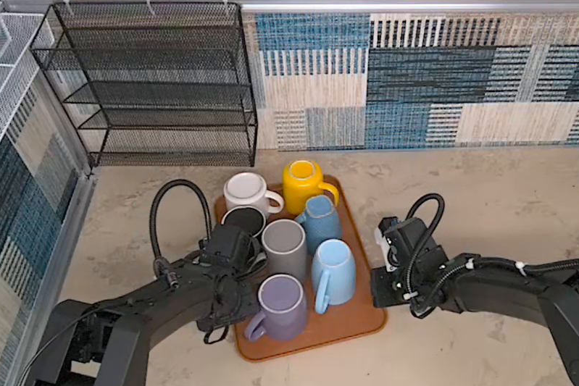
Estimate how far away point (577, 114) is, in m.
1.210
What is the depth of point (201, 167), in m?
1.216
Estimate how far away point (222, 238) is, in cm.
79.6
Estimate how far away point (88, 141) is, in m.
1.233
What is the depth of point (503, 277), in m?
0.646
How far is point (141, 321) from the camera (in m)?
0.507
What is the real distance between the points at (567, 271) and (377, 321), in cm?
44.2
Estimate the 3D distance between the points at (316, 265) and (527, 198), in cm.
50.0
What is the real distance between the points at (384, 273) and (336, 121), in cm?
43.3
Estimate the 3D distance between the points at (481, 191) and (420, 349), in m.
0.390
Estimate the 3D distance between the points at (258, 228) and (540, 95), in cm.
66.9
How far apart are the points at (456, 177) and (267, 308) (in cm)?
54.3
